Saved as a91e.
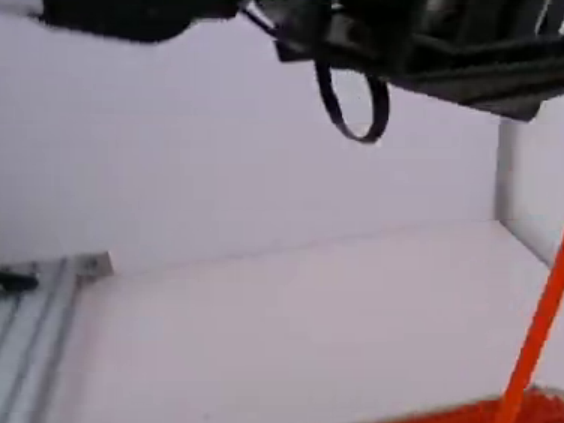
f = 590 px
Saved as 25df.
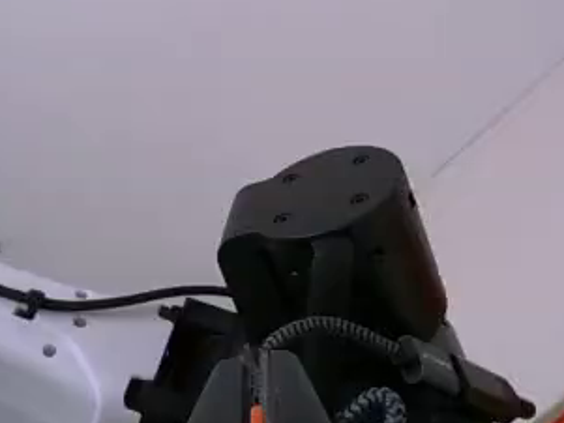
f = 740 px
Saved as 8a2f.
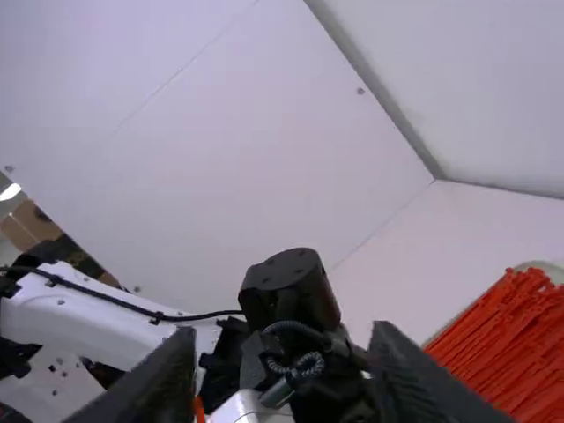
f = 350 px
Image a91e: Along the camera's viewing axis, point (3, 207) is 0.848 m out.
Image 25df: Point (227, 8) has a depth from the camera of 0.793 m.
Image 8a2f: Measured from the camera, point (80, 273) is 0.331 m away.
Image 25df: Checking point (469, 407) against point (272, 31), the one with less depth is point (469, 407).
